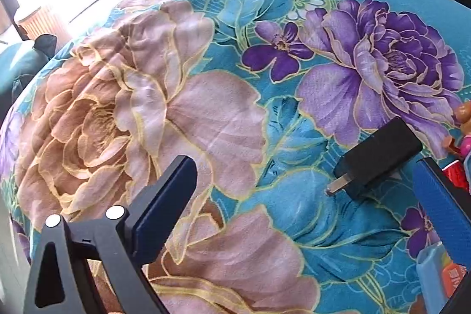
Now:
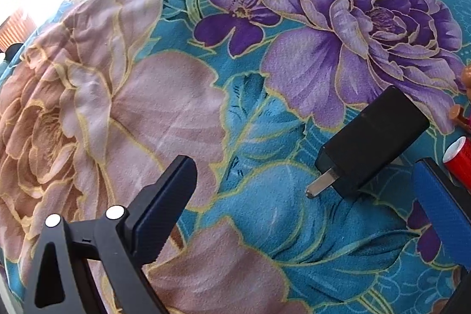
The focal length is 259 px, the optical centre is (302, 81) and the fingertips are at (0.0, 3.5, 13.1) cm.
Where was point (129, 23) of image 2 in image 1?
[184, 41]
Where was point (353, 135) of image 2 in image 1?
[364, 150]
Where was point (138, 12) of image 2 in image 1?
[192, 33]
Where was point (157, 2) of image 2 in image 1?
[209, 27]
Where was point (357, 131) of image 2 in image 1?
[367, 147]
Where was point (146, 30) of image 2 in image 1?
[200, 50]
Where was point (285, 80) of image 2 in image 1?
[315, 105]
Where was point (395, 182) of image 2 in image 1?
[394, 192]
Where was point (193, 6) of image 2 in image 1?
[242, 35]
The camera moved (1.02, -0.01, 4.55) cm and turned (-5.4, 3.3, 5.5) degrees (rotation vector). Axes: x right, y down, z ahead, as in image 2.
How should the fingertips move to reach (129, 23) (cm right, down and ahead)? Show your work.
Match in image 1: (184, 41)
Lens distortion: too large to triangulate
Estimated depth ≈ 17.6 cm
Right of the camera ≈ -14.3 cm
Down from the camera ≈ -4.9 cm
From the fingertips = (right, down, depth) - fingertips = (-14.3, -4.9, 17.6) - (0.0, 3.5, 13.1) = (-14.3, -8.4, 4.5) cm
Between the fingers? no
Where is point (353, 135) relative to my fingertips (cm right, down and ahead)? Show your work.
Match in image 1: (364, 150)
Lens distortion: too large to triangulate
Estimated depth ≈ 11.5 cm
Right of the camera = (x - centre x) * depth / focal length = (353 - 302) * 11.5 / 259 = 2.3 cm
Down from the camera = (y - centre y) * depth / focal length = (135 - 81) * 11.5 / 259 = 2.4 cm
From the fingertips = (right, down, depth) - fingertips = (2.3, 2.4, 11.5) - (0.0, 3.5, 13.1) = (2.3, -1.1, -1.6) cm
Between the fingers? maybe
